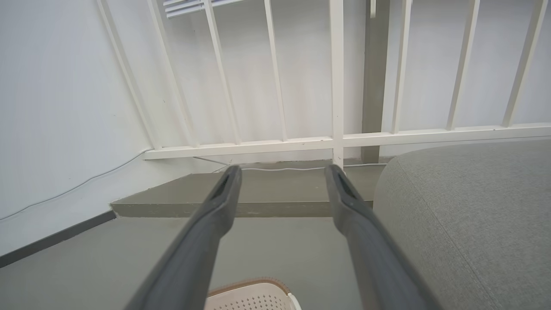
Tell me how far into the scene the surface at (389, 71) sits, measured from the camera. Reply in plain English.
Answer:
In this image, the depth of the surface at (389, 71) is roughly 34.1 inches.
Tell me how far into the scene the surface at (470, 88) sits, measured from the camera. Reply in plain English.
Answer:
In this image, the depth of the surface at (470, 88) is roughly 34.1 inches.
Tell me how far into the scene the surface at (374, 12) sits, measured from the camera. Reply in plain English.
Answer:
In this image, the depth of the surface at (374, 12) is roughly 30.5 inches.
Tell me how far into the scene the surface at (453, 38) sits, measured from the camera. Reply in plain English.
Answer:
In this image, the depth of the surface at (453, 38) is roughly 31.5 inches.
Tell me how far into the scene the surface at (93, 184) sits, measured from the camera. Reply in plain English.
Answer:
In this image, the depth of the surface at (93, 184) is roughly 35.3 inches.
Tell me how far into the scene the surface at (378, 185) sits, measured from the camera. Reply in plain English.
Answer:
In this image, the depth of the surface at (378, 185) is roughly 21.9 inches.
I want to know how far the surface at (448, 52) is from the camera. Reply in plain English.
Answer:
From where the picture was taken, the surface at (448, 52) is about 32.6 inches away.
